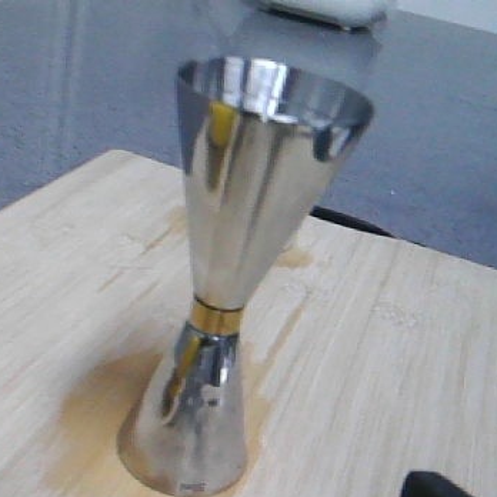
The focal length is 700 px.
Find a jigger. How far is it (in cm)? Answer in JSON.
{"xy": [269, 129], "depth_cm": 14.6}
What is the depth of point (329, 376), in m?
0.269
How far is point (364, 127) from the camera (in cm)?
15.9
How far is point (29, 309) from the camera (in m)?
0.274
